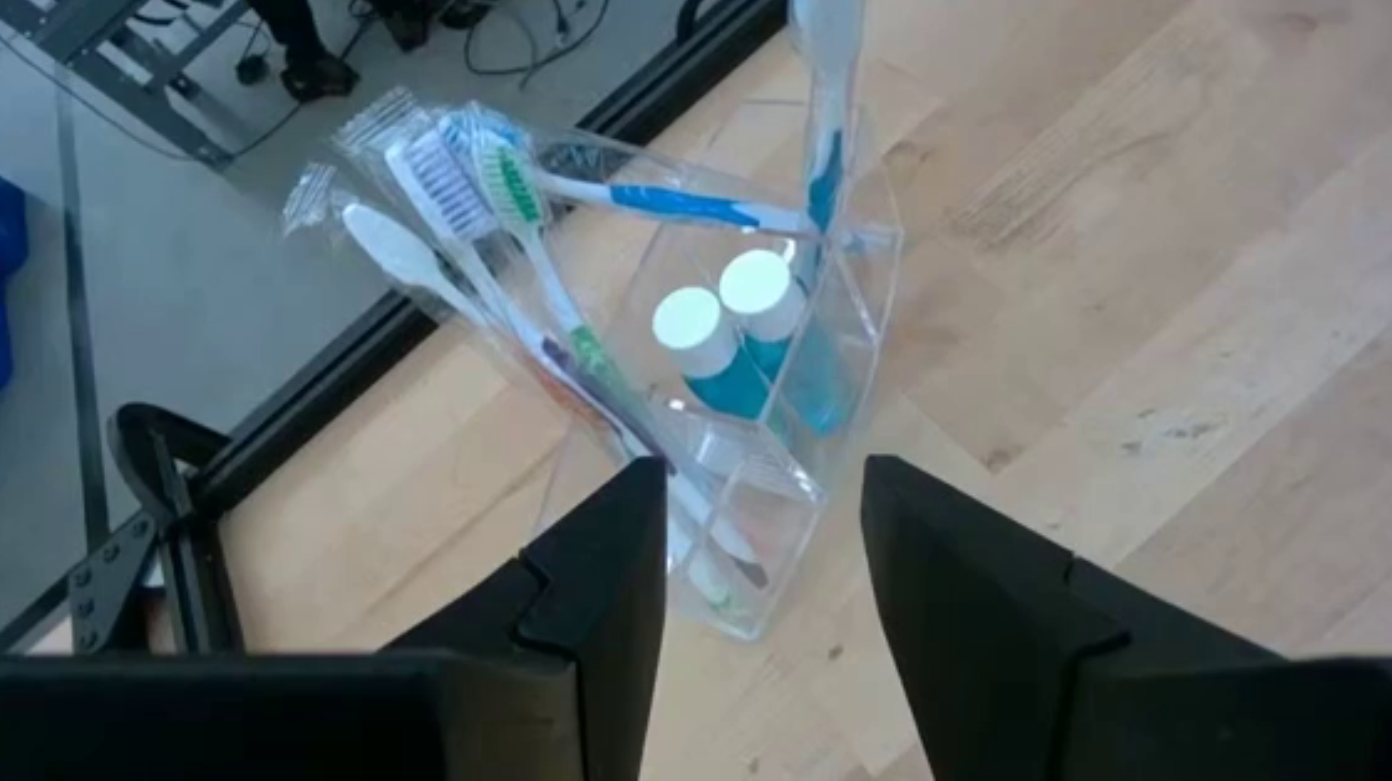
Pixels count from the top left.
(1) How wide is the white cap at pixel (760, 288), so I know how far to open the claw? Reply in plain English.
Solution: The white cap at pixel (760, 288) is roughly 27 mm across.
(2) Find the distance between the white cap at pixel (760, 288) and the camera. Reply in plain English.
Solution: The range from the camera to the white cap at pixel (760, 288) is 238 mm.
